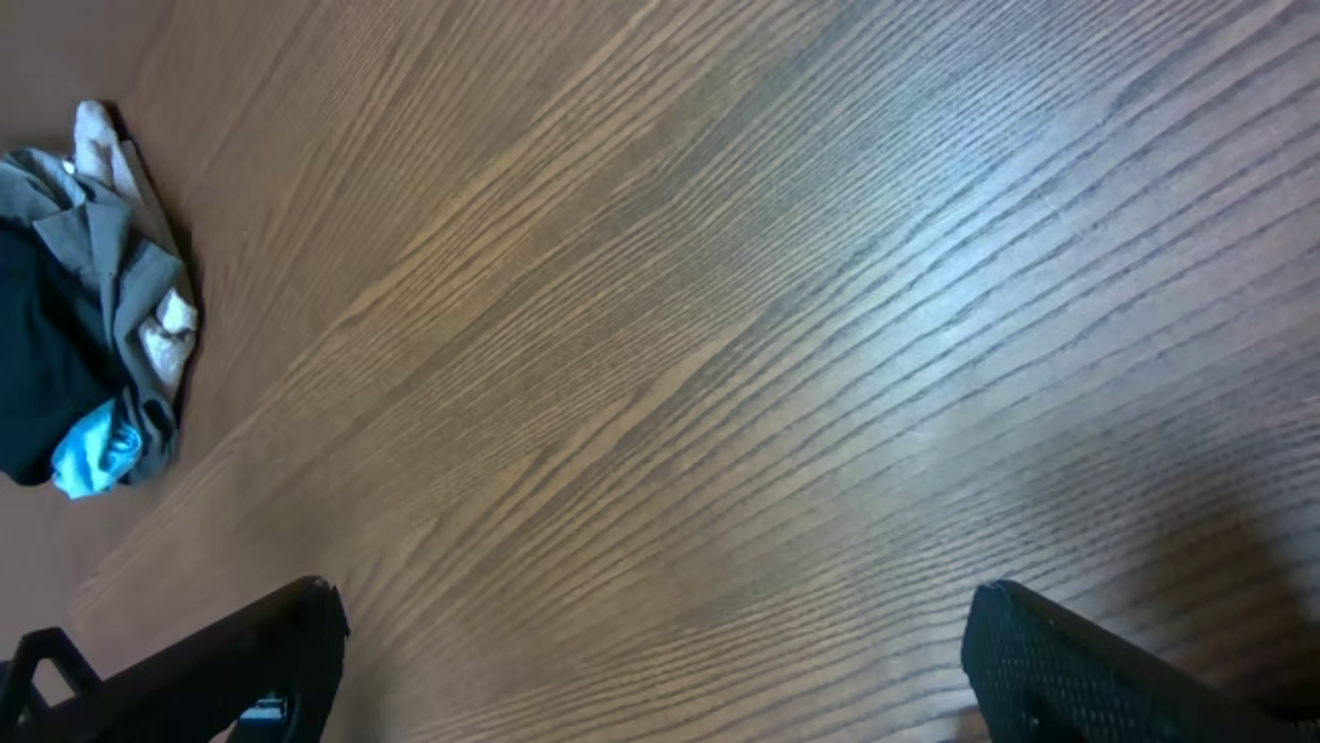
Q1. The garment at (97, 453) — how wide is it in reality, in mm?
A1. roughly 58 millimeters

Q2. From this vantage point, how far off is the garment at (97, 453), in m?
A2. roughly 0.578 meters

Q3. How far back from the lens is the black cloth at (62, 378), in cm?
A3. roughly 54.1 centimeters

